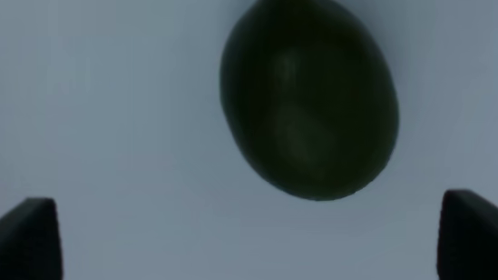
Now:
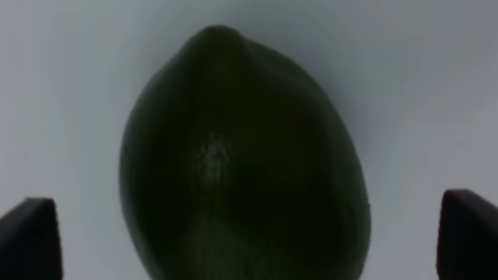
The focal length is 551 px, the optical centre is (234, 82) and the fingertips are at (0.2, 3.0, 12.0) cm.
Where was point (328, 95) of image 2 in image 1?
[369, 29]
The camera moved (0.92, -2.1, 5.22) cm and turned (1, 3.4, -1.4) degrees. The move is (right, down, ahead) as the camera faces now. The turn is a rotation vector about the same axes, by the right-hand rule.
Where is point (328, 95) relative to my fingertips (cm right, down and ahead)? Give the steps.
Match in image 1: (369, 29)
Lens distortion: small
Without the rotation = (369, 29) rotated by (-1, -3.4, 1.4) degrees = (336, 42)
Disparity in y = 42 - 95 = -53 px
Pixels from centre = 42 - 82 = -40 px
Depth = (focal length * move down - pixels from centre * move ahead) / disparity = (551 * (-2.1) - (-40) * 5.22) / (-53) = (-1157.1 - (-208.8)) / (-53) = -948.3 / (-53) = 17.9 cm
Right of the camera = (x - centre x) * depth / focal length = (328 - 234) * 17.9 / 551 = 3.1 cm
Down from the camera = (y - centre y) * depth / focal length = (95 - 82) * 17.9 / 551 = 0.4 cm
Offset = (right, down, depth) - fingertips = (3.1, 0.4, 17.9) - (0.2, 3.0, 12.0) = (2.9, -2.6, 5.9) cm
Between the fingers? no
